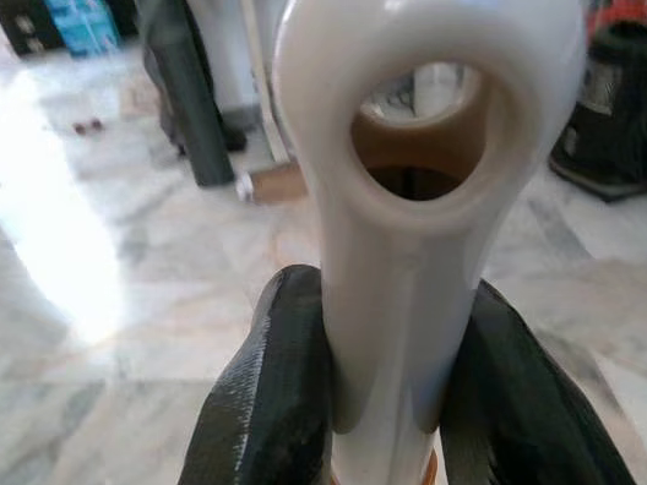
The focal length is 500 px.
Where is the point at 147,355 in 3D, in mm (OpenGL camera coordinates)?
(-388, -252, -1118)

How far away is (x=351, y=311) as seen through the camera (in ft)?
0.213

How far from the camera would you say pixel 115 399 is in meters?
1.036

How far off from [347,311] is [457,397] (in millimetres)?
24

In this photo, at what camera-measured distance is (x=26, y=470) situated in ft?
3.083

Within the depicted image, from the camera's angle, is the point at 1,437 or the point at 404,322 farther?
the point at 1,437

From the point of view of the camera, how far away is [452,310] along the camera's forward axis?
0.207 feet

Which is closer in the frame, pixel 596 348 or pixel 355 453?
pixel 355 453

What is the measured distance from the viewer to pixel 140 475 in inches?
35.47

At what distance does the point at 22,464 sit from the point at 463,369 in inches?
44.39

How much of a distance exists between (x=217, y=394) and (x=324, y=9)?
2.19 inches

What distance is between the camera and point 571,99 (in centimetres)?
6.4

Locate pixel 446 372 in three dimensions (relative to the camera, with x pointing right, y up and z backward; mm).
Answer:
(18, -19, -72)

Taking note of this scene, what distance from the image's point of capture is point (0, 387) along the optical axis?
110.3 cm

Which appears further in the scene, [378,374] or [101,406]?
[101,406]

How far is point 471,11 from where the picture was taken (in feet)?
0.175

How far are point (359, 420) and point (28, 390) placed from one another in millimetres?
1224

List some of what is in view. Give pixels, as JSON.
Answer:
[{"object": "broom handle", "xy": [406, 212]}]
